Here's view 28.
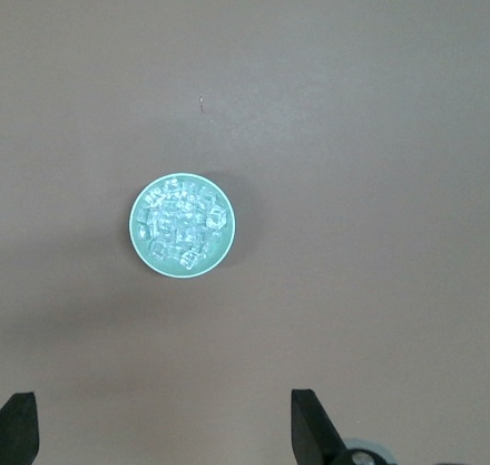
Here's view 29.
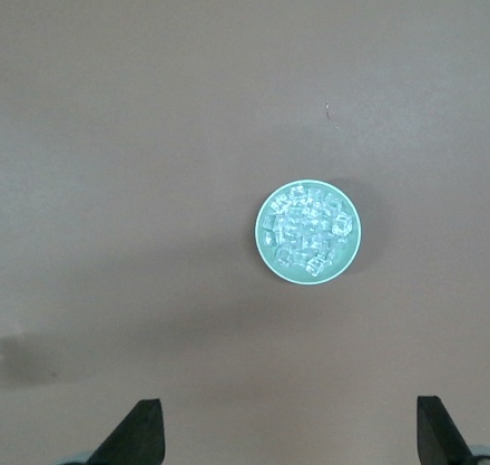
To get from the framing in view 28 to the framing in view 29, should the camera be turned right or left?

Left.

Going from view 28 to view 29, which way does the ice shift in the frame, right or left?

Right.

